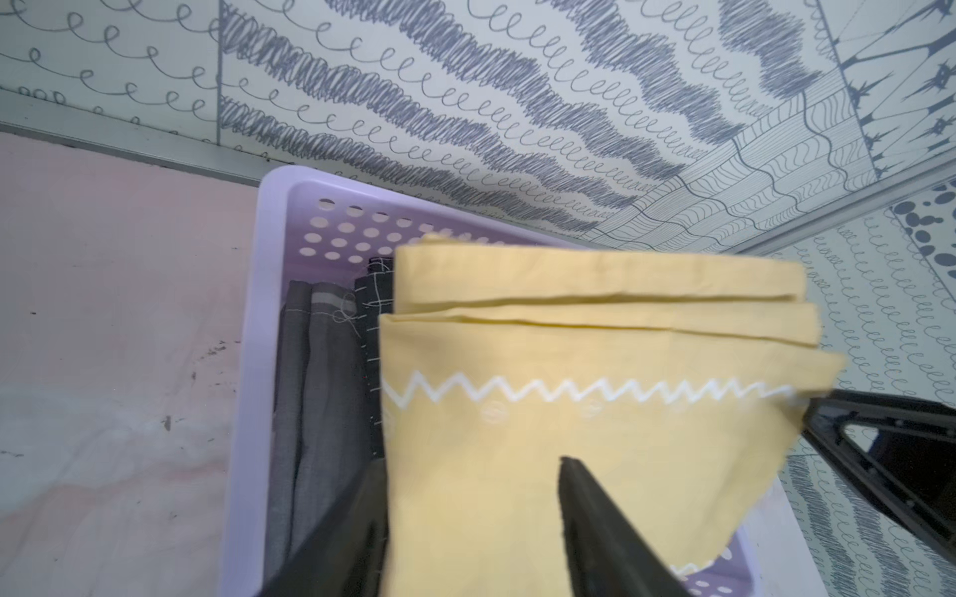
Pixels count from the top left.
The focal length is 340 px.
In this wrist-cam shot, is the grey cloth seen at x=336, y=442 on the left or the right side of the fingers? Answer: left
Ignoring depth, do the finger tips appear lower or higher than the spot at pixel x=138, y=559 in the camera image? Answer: higher
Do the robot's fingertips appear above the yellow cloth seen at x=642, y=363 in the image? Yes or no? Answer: no
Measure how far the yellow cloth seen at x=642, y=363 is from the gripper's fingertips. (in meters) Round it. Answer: around 0.09 m
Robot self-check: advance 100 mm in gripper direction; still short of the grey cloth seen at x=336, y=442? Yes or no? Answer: no
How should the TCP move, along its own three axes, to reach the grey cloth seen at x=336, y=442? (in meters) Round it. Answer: left: 0.07 m, then down: 0.05 m, then forward: 0.06 m
